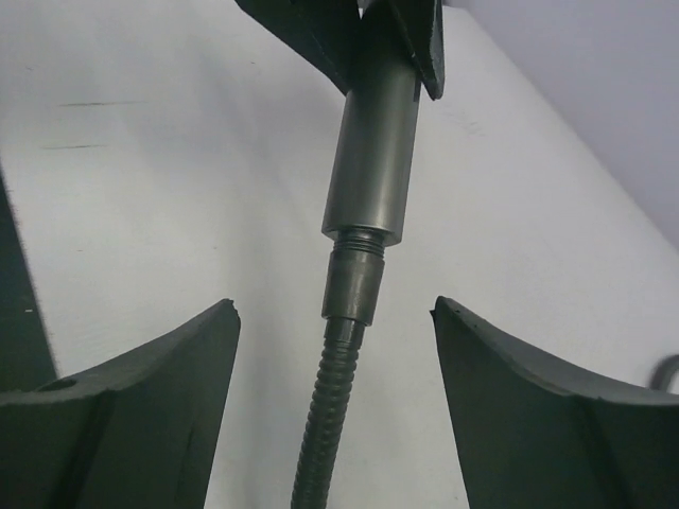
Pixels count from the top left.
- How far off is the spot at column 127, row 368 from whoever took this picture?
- 86 mm
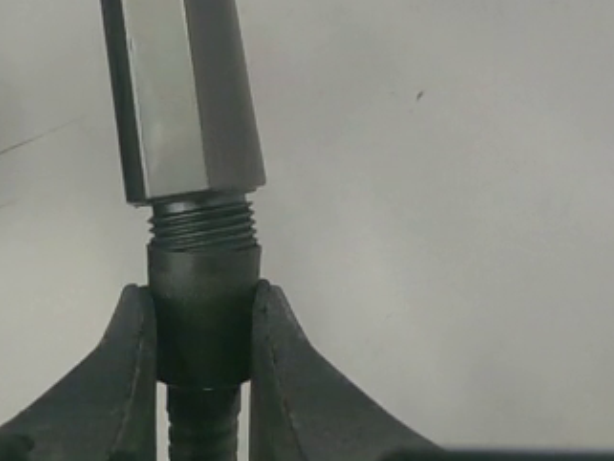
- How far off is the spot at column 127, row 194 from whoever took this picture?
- 131 mm
